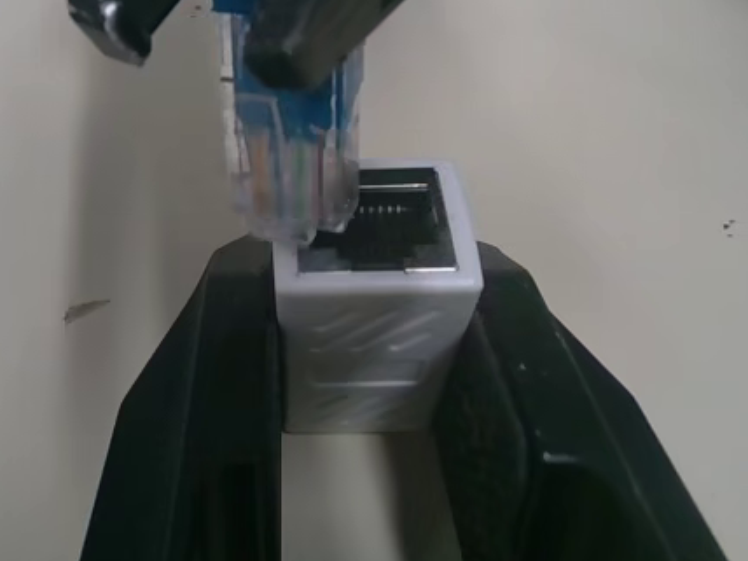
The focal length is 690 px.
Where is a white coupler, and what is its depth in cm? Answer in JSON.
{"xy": [378, 292], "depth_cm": 6.8}
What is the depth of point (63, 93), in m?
0.143
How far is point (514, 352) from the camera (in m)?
0.066
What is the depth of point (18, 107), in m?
0.139
